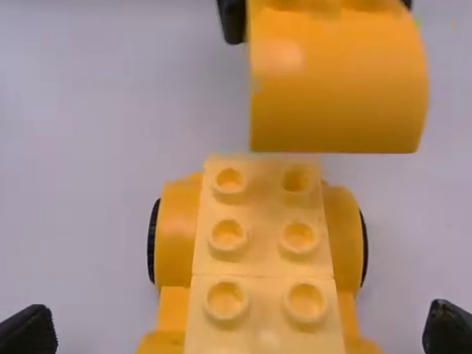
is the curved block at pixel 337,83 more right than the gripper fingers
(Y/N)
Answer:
Y
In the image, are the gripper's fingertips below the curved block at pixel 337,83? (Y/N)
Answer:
Y
